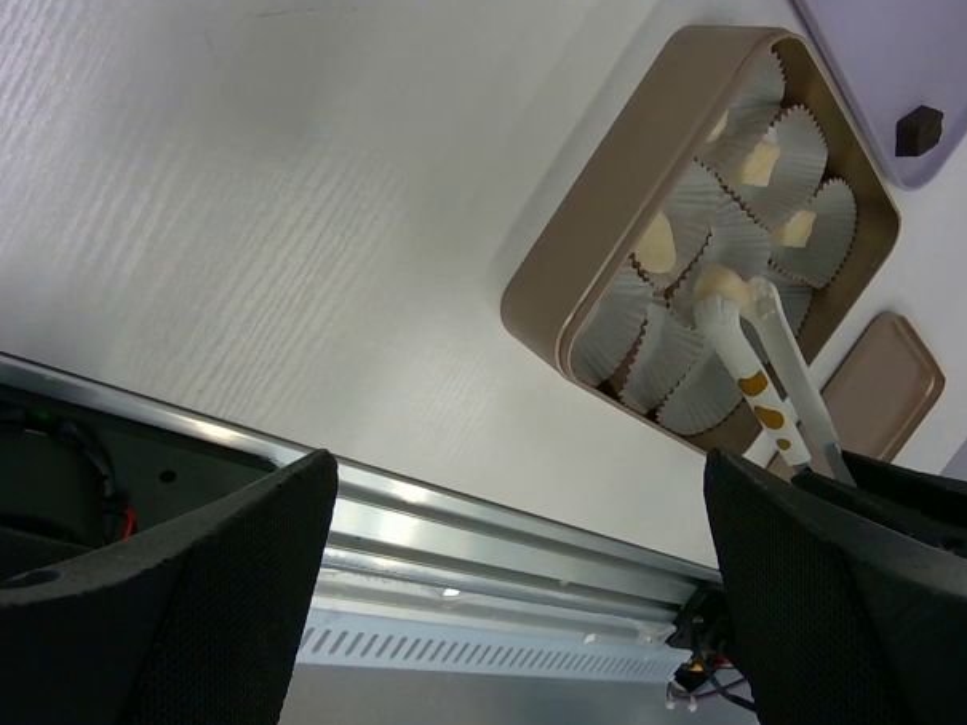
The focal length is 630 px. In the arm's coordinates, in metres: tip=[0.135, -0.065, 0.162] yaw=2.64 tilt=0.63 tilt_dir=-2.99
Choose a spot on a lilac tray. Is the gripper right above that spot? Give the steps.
Lilac tray: at (903, 45)
Spot straight below the gripper: (331, 254)
Offset right in the image ≈ 0.369 m
Offset up in the image ≈ 0.072 m
Image right, in the arm's axes = (cos(yaw), sin(yaw)) = (cos(2.64), sin(2.64)) = (-0.877, 0.481)
Image up, in the arm's axes = (-sin(yaw), cos(yaw)) = (-0.481, -0.877)
Move = offset right * image right + offset up * image up = 0.369 * (-0.877, 0.481) + 0.072 * (-0.481, -0.877) = (-0.358, 0.114) m
Target = tip + move = (0.135, -0.065) + (-0.358, 0.114) = (-0.223, 0.049) m
Length of the move = sqrt((-0.358)^2 + 0.114^2) = 0.376 m
Lined up (within 0.02 m)? 0.376 >= 0.02, so no
